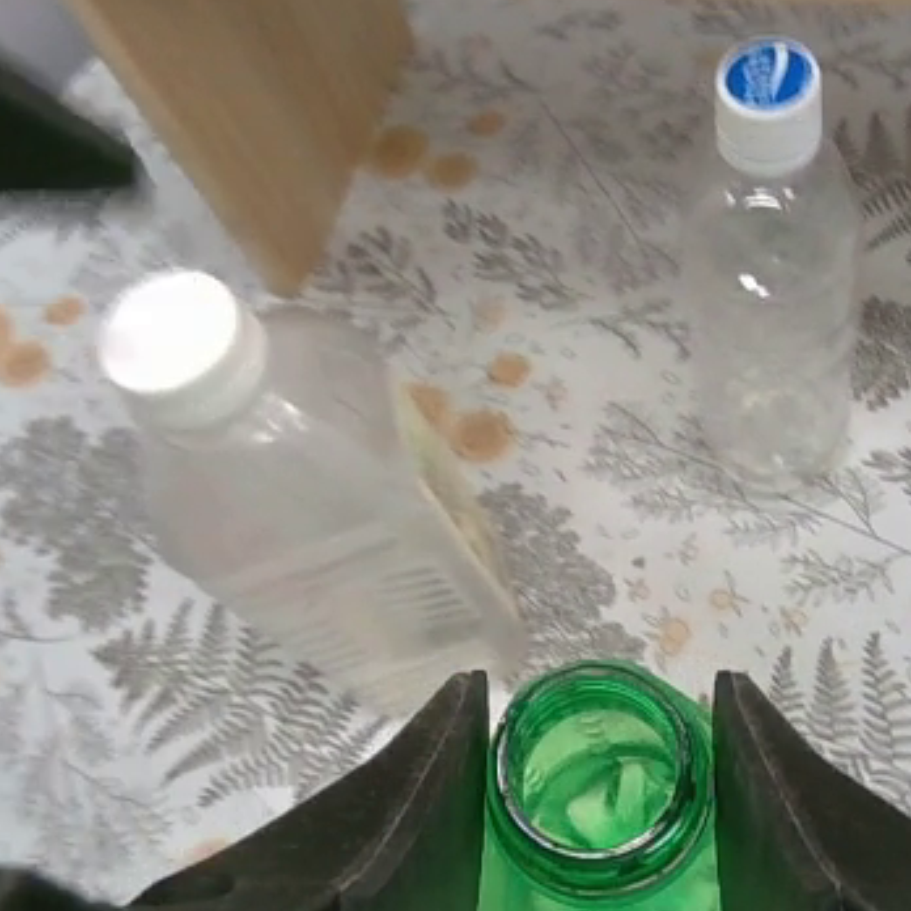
Is the pixel column number of the slim bottle @ x=773, y=226 lower than that of the image's centre column? Return JSON.
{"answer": "no"}
Which half, top or bottom, does the white cap @ x=765, y=77 occupy after the frame is given a three-quarter turn anticlockwise? Return JSON.
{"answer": "bottom"}
Suppose the slim bottle @ x=773, y=226 and the white cap @ x=765, y=77 traded containers that were each made to measure. Which would end up with spare room, the slim bottle @ x=773, y=226 or the white cap @ x=765, y=77? Return JSON.
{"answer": "the white cap"}
